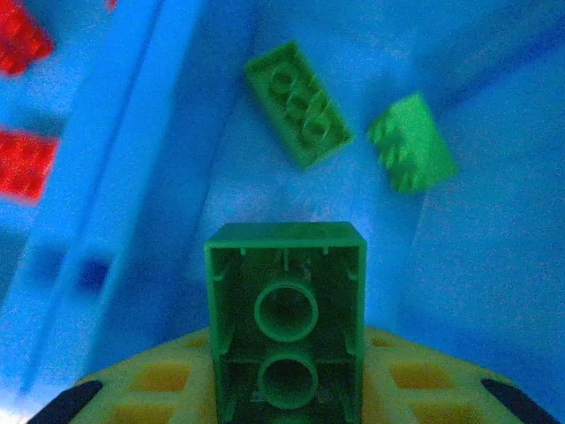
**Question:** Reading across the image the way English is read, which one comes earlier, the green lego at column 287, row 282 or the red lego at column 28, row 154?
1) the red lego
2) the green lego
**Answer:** 1)

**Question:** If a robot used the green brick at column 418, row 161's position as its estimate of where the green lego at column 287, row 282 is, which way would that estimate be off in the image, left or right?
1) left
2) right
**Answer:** 2)

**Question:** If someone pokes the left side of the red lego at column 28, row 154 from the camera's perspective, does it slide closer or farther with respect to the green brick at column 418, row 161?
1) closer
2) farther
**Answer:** 1)

